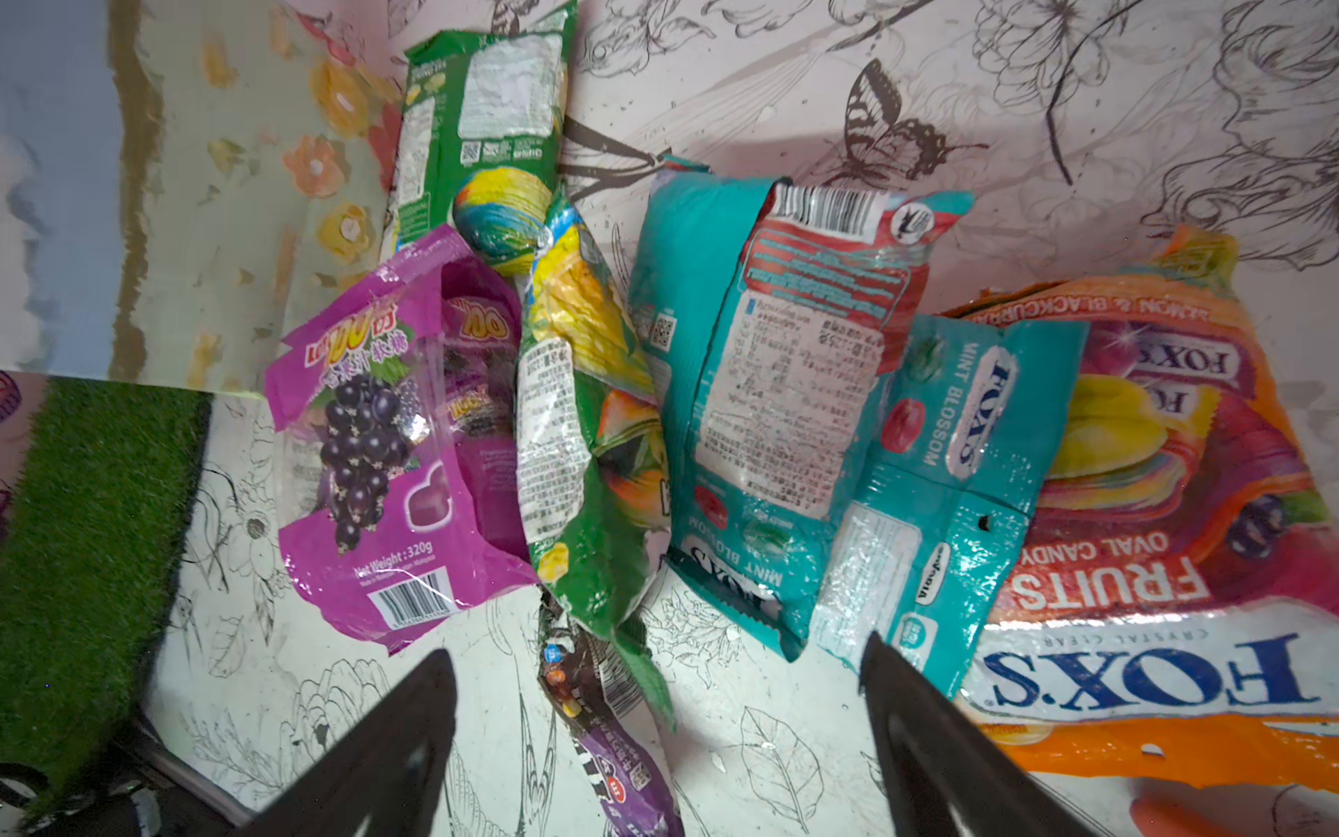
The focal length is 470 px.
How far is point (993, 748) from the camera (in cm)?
6.7
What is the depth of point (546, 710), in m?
0.26
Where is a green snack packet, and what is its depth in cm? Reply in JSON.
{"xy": [593, 475], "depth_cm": 14.8}
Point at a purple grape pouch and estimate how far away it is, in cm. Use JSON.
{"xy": [402, 538], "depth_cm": 22.7}
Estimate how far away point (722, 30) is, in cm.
25.0
